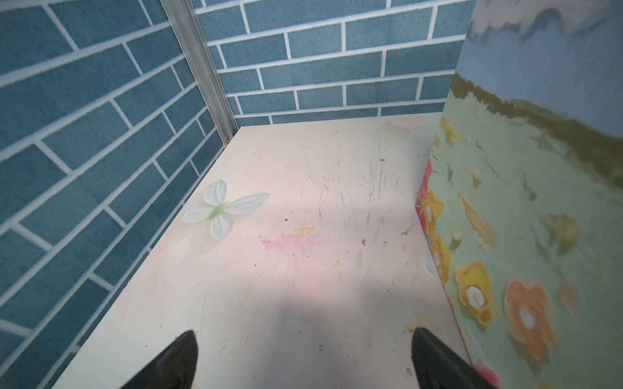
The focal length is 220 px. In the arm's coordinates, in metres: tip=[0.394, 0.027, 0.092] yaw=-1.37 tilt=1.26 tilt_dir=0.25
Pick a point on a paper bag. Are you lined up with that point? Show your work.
Paper bag: pixel (526, 202)
Where the gripper would land if lowered straight down: (318, 382)
Offset right in the image ≈ 0.108 m
Offset up in the image ≈ 0.042 m
Image right, in the arm's axes = (cos(yaw), sin(yaw)) = (cos(-1.37), sin(-1.37)) = (0.199, -0.980)
Image up, in the arm's axes = (-sin(yaw), cos(yaw)) = (0.980, 0.199)
Move = offset right · image right + offset up · image up = 0.108 · (0.199, -0.980) + 0.042 · (0.980, 0.199) = (0.063, -0.097) m
New position = tip + move = (0.394, 0.027) + (0.063, -0.097) = (0.457, -0.070) m
Length of the move = √(0.063² + (-0.097)²) = 0.116 m
Lined up (within 0.02 m)? 0.116 ≥ 0.02, so no
